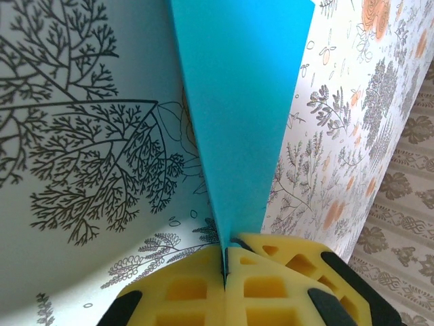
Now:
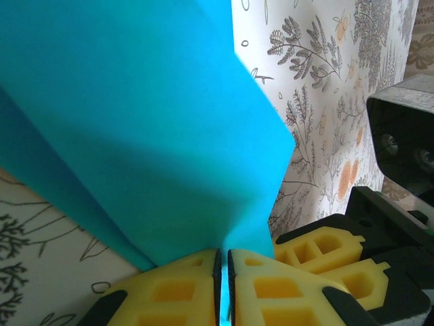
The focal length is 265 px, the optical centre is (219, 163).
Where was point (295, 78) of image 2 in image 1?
[317, 125]
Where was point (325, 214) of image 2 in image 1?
[310, 236]
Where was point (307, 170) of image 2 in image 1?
[308, 193]
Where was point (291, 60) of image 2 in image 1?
[318, 112]
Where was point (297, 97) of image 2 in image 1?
[315, 138]
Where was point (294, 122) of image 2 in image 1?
[309, 155]
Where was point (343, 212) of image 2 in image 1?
[323, 242]
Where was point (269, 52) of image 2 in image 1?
[308, 104]
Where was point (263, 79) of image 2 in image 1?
[300, 120]
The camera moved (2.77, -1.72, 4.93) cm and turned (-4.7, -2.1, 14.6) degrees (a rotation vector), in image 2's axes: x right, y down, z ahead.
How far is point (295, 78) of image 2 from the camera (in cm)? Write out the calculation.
In image 1: (317, 125)
Lens distortion: small
Corrected for the turn = (317, 125) rotated by (4.7, 2.1, -14.6) degrees = (314, 76)
Disparity in x = 314 − 295 = 19 px
Pixels from centre = 314 − 219 = 95 px
Depth = (focal length × move right − pixels from centre × move ahead) ÷ disparity = (265 × 2.77 − 95 × 4.93) ÷ 19 = (734.05 − 468.35) ÷ 19 = 265.7 ÷ 19 = 14.0 cm
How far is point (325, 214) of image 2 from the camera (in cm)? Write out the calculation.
In image 1: (310, 236)
Lens distortion: small
Corrected for the turn = (310, 236) rotated by (4.7, 2.1, -14.6) degrees = (332, 188)
Disparity in y = 188 − 214 = -26 px
Pixels from centre = 188 − 163 = 25 px
Depth = (focal length × move down − pixels from centre × move ahead) ÷ disparity = (265 × (-1.72) − 25 × 4.93) ÷ (-26) = (-455.8 − 123.25) ÷ (-26) = -579.05 ÷ (-26) = 22.3 cm
